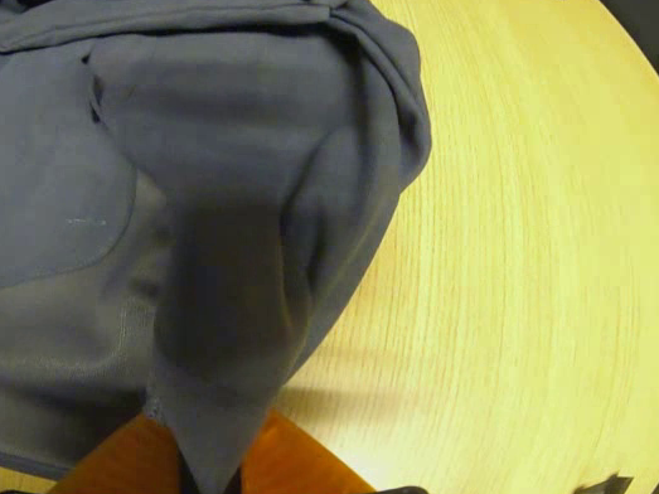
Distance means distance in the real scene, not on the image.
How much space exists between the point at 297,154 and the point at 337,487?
14.1 centimetres

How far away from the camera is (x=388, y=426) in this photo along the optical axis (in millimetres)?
159

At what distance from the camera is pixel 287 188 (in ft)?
0.53

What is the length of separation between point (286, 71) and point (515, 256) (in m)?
0.16

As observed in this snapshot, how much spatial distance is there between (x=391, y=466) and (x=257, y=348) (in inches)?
3.63

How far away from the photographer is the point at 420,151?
19.6cm

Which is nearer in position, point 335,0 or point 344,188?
point 344,188

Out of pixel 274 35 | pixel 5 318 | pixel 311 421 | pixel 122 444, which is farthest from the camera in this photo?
pixel 274 35

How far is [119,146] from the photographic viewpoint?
15.6cm

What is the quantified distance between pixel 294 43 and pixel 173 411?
212 mm

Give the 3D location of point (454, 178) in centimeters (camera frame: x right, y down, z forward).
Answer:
(6.9, -3.9, 20.7)

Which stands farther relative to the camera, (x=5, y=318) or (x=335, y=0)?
(x=335, y=0)

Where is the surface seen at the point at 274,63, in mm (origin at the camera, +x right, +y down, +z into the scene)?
(-23, -108, 190)

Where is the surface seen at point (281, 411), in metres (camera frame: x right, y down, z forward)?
(-0.015, 0.076, 0.153)

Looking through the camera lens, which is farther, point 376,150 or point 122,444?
point 376,150

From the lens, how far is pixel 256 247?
147 mm

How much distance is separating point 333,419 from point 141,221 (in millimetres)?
122

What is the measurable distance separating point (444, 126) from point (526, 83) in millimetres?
107

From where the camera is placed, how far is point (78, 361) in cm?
12.1

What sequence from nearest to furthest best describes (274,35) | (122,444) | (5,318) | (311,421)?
(122,444)
(5,318)
(311,421)
(274,35)

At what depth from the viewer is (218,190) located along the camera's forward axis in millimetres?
154

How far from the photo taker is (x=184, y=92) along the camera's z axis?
0.560 feet

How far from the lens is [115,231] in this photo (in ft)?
0.47
